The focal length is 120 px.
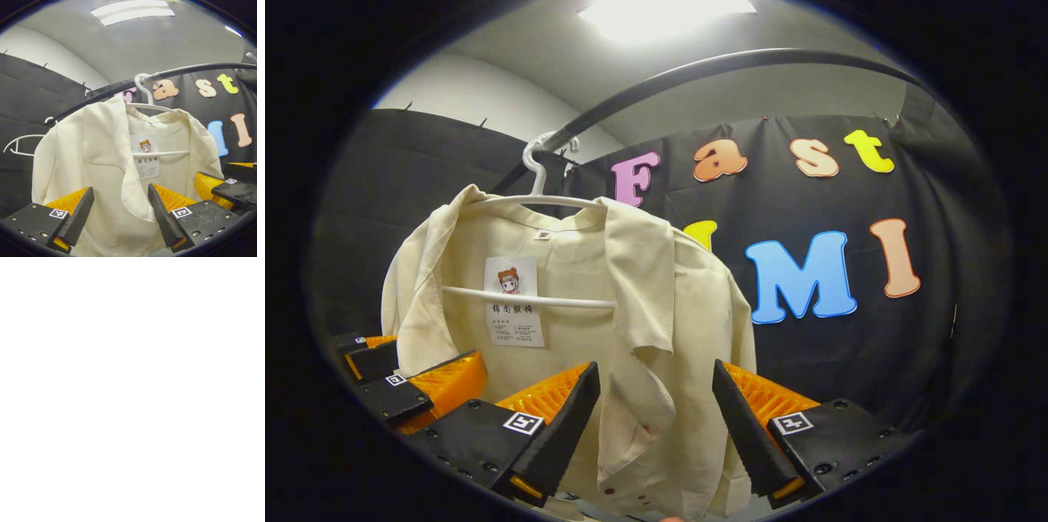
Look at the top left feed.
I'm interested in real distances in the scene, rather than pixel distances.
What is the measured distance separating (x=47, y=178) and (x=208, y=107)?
995 mm

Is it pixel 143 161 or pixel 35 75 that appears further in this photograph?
pixel 35 75

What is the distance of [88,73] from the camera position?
1.866m

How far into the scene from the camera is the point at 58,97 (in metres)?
0.994

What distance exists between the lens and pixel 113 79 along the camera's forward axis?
2.646 meters

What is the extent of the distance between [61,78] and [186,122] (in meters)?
1.395

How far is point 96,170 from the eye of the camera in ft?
0.510

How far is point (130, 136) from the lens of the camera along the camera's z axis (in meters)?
0.202

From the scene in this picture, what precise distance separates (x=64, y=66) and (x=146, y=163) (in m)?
1.850

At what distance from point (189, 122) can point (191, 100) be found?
2.482 feet

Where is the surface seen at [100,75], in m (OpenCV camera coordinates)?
(-0.624, -1.446, 2.389)

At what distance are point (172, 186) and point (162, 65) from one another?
2803 mm

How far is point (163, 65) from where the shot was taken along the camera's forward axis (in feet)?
7.299

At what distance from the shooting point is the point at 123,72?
2419 millimetres

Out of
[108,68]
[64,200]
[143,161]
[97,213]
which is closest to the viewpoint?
[64,200]

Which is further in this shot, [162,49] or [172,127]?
[162,49]

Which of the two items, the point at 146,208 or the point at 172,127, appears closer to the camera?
the point at 146,208

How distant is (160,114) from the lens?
262 millimetres

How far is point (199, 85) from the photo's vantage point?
31.92 inches

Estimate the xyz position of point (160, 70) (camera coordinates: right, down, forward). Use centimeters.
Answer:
(80.6, -159.6, 238.1)

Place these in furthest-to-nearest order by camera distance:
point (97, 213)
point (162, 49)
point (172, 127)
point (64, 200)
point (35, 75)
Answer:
point (162, 49) > point (35, 75) > point (172, 127) > point (97, 213) > point (64, 200)

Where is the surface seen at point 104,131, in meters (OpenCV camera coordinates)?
(-0.033, 0.005, 0.158)

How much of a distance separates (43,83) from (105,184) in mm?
1229
